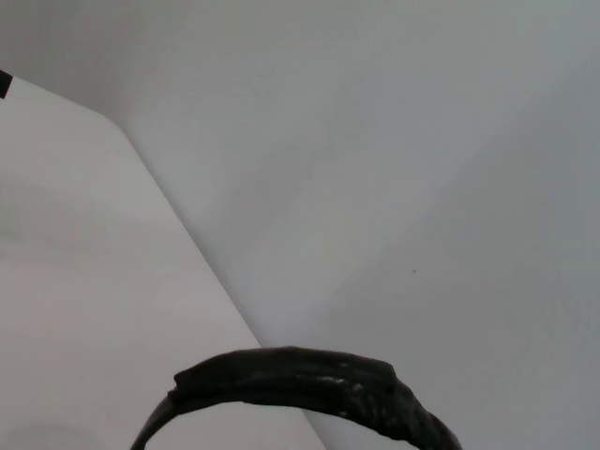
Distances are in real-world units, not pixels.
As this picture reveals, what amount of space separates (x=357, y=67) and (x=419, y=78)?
0.229ft

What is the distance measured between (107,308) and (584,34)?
16.23 inches

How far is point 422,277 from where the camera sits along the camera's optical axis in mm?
466

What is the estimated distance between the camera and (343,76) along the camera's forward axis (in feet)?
1.817

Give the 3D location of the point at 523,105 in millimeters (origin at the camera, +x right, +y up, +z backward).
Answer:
(168, 94, -443)

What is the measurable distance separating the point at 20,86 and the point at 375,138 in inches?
16.31

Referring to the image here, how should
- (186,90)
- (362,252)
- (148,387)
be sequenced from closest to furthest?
1. (148,387)
2. (362,252)
3. (186,90)

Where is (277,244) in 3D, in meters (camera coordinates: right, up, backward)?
(-0.029, -0.018, -0.565)

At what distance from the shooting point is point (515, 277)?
16.67 inches

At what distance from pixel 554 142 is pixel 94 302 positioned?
363 millimetres

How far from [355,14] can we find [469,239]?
256 millimetres

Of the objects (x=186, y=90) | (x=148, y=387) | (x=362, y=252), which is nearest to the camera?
(x=148, y=387)

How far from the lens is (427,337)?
454 mm

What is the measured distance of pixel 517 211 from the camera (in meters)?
0.431

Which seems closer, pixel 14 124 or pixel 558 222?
pixel 558 222

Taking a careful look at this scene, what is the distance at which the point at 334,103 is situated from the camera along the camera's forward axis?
55.5cm

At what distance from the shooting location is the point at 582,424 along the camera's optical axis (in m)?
0.380

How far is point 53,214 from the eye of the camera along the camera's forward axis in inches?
19.20

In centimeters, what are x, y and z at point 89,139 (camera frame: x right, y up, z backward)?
(-25.1, 10.1, -66.2)

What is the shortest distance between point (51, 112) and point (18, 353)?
38.7 centimetres

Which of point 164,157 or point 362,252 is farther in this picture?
point 164,157

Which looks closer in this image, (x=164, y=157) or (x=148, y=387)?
(x=148, y=387)

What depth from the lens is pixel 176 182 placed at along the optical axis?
0.675 meters
